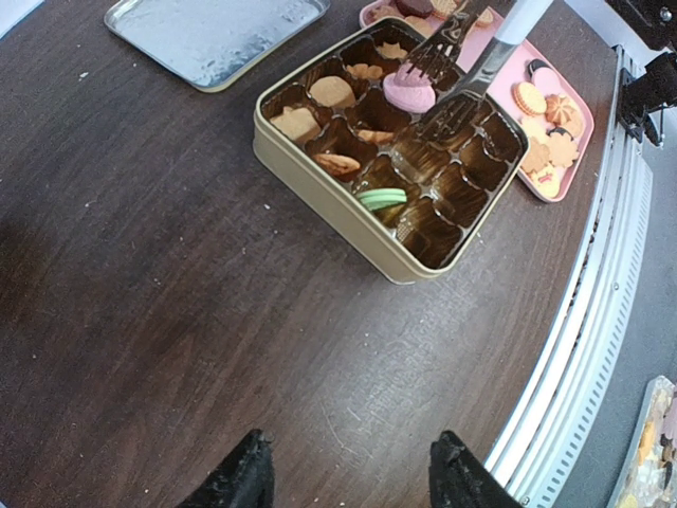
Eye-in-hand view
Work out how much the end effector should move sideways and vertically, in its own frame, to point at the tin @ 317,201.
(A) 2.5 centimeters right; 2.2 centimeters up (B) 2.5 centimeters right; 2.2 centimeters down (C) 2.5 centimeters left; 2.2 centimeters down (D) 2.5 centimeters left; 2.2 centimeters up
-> D
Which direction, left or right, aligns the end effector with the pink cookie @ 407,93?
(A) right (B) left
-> A
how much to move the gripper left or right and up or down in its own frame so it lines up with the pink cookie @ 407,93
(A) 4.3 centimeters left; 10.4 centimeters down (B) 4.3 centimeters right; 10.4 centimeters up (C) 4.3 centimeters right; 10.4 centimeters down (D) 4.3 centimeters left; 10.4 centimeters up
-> B
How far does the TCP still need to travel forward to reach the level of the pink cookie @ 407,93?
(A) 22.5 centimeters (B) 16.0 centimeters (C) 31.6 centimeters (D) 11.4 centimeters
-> A
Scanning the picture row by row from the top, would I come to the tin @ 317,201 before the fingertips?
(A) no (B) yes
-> B
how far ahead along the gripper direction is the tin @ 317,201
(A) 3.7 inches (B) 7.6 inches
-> B
